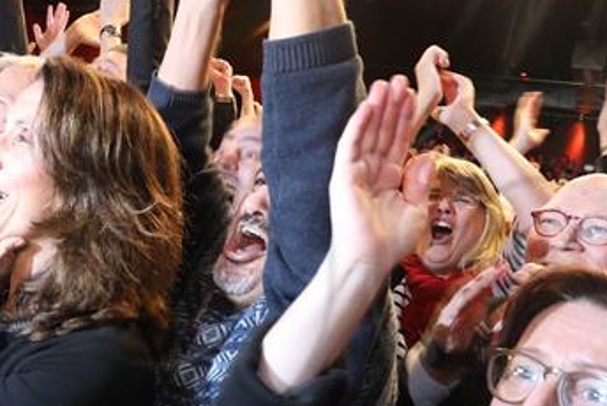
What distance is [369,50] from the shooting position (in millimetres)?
2277

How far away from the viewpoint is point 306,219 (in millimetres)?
834

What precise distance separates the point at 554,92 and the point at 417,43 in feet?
2.74

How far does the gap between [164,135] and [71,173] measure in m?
0.18

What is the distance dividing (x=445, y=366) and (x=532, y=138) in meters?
1.12

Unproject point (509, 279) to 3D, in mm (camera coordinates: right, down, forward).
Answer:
(311, 120, 1260)

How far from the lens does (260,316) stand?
0.98 m

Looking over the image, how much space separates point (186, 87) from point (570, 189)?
750 millimetres

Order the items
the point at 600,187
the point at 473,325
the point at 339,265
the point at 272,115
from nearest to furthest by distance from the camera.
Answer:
the point at 339,265, the point at 272,115, the point at 473,325, the point at 600,187

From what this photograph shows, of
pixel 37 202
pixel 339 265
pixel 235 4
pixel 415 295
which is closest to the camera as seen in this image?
pixel 339 265

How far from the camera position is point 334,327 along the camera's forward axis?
2.32 feet

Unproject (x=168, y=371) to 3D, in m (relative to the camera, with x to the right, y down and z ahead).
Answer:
(-0.19, 0.23, 1.02)

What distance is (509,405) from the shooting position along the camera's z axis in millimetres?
827

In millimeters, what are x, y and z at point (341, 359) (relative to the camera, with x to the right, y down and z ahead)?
(35, 161, 793)

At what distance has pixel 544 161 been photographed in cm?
278

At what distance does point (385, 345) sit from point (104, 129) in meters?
0.51

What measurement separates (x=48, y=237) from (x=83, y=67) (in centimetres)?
29

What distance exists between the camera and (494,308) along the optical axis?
1232mm

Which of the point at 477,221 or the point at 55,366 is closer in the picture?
the point at 55,366

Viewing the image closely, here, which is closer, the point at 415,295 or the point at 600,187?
the point at 600,187

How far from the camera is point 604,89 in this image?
185cm

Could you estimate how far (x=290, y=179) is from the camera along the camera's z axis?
846mm

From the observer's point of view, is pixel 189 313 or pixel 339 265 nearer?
pixel 339 265
